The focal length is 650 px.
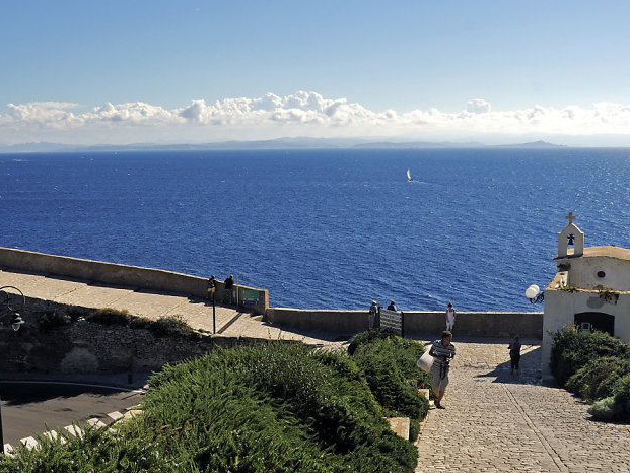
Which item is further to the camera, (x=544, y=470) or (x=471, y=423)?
(x=471, y=423)

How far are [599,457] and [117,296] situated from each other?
20663 mm

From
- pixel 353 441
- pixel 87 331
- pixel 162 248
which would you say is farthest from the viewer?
pixel 162 248

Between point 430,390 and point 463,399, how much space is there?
127 centimetres

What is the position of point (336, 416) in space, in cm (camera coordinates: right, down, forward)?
(33, 293, 1079)

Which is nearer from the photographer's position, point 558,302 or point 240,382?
point 240,382

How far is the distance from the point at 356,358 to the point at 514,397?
542 cm

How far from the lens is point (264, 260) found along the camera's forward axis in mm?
62530

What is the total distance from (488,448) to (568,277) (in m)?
14.8

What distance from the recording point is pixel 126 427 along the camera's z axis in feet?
28.5

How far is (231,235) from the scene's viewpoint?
76.9 m

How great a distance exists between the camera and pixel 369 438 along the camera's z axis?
10741 mm

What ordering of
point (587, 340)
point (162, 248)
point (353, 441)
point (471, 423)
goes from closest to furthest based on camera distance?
point (353, 441) < point (471, 423) < point (587, 340) < point (162, 248)

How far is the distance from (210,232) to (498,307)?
137 ft

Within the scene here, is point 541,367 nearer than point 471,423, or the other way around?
point 471,423

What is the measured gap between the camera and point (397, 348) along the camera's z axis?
58.8 ft

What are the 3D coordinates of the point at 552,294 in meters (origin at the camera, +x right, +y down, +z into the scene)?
(8.12, 1.99, 23.30)

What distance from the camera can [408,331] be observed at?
26017 mm

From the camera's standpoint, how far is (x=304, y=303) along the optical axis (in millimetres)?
46021

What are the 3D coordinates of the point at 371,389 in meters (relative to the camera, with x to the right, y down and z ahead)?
(1.17, 3.22, 14.01)

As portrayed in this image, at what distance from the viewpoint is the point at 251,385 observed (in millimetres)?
10737

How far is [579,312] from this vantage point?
920 inches

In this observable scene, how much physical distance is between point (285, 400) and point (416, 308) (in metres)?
35.5
